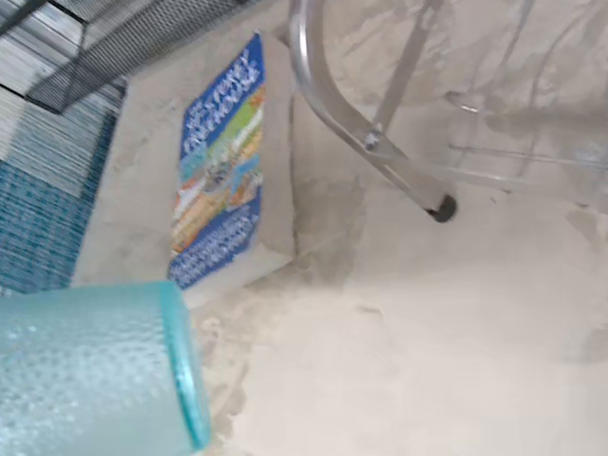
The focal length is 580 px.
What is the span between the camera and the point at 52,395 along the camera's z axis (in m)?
0.170

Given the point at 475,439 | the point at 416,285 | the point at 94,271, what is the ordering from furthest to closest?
the point at 94,271, the point at 416,285, the point at 475,439

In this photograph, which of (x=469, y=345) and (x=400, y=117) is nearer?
(x=469, y=345)

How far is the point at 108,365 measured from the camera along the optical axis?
17.7cm

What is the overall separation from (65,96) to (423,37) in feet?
1.440

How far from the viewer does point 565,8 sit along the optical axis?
35.4cm

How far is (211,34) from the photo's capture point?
25.45 inches

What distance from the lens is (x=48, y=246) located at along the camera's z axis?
2.423ft

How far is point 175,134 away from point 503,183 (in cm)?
38.7

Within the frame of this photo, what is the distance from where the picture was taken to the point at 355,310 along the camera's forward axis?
374 millimetres

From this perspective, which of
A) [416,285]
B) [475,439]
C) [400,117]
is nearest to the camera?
[475,439]

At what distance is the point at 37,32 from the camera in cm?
70.8

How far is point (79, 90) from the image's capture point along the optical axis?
59.4 cm

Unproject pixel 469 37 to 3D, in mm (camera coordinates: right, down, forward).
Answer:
(105, -116, 393)

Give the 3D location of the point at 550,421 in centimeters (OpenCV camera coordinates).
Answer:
(11.1, 8.3, 27.8)

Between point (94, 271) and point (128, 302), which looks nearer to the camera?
point (128, 302)

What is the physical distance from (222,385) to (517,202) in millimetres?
239

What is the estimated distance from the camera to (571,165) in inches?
12.44

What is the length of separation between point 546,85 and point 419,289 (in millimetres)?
128

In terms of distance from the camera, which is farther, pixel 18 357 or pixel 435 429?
pixel 435 429

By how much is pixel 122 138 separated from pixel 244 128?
0.982ft

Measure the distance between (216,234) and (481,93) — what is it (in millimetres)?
214

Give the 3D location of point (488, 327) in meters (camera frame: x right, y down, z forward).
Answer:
(0.094, 0.049, 0.313)
